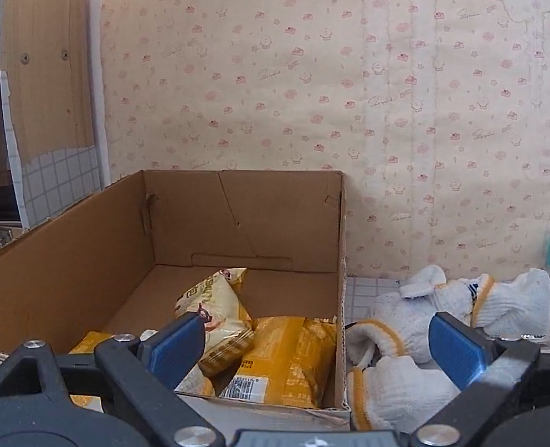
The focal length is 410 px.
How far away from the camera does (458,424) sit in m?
0.06

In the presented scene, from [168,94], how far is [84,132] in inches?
4.43

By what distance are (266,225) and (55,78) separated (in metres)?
0.28

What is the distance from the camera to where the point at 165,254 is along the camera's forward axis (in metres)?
0.48

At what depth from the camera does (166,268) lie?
0.48 m

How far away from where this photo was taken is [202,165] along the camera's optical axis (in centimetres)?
44.2

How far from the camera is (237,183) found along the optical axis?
1.405 ft

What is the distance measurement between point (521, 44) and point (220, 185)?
34.2 cm

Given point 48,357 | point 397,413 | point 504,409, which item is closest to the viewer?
point 504,409

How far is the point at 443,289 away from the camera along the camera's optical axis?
329mm

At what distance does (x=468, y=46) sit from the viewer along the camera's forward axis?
0.33 meters

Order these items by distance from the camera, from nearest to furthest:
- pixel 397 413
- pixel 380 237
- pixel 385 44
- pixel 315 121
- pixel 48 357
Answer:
pixel 48 357 → pixel 397 413 → pixel 385 44 → pixel 315 121 → pixel 380 237

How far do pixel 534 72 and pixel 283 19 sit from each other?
0.25 meters

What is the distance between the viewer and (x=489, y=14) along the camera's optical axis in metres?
0.32

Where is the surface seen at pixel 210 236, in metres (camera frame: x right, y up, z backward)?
(-0.072, -0.014, -0.456)

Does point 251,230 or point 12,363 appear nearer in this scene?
point 12,363

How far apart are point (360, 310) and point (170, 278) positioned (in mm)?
213

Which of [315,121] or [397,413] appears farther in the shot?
[315,121]

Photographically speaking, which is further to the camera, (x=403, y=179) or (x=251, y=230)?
(x=251, y=230)

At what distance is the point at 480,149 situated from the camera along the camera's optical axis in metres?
0.37

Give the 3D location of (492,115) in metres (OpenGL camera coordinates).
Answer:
(0.211, 0.106, -0.354)

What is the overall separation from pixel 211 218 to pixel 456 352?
0.36 metres

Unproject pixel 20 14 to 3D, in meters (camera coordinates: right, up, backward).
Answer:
(-0.248, 0.194, -0.300)
